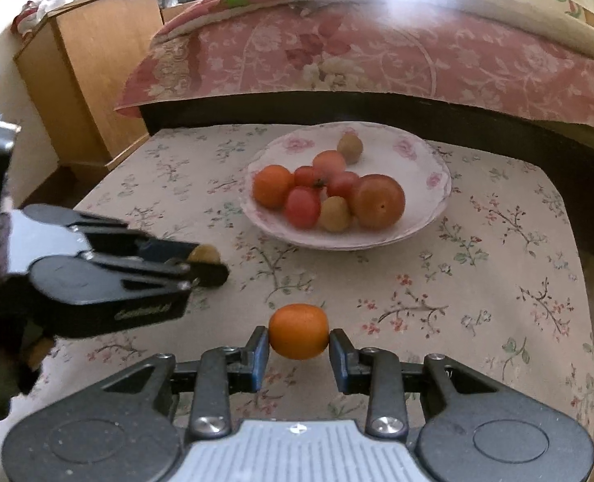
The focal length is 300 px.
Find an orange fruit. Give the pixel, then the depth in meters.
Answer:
(299, 331), 0.131 meters

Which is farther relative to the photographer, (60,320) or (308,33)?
(308,33)

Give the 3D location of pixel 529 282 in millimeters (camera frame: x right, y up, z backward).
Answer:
(178, -28, -181)

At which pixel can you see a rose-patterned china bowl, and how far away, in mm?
(425, 222), 196 mm

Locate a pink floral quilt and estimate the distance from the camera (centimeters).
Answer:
(376, 60), 29.1 centimeters

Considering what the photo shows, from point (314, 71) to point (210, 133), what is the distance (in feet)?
0.586

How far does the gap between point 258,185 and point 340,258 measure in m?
0.090

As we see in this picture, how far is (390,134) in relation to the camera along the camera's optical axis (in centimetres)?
29.1

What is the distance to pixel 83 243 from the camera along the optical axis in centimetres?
14.8

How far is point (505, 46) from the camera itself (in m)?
0.216

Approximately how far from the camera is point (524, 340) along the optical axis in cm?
15.3

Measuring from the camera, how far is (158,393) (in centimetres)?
6.4

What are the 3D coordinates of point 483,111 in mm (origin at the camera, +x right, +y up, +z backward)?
(204, 149, -268)

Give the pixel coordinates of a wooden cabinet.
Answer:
[91, 76]

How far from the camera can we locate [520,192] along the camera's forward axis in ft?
0.807

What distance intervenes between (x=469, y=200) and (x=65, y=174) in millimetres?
1335

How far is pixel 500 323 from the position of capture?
16.7 centimetres

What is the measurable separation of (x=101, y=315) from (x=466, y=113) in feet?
1.202

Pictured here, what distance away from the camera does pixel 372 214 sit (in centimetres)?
21.3

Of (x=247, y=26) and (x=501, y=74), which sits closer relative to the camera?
(x=501, y=74)

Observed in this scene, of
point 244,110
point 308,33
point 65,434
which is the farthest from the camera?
point 244,110
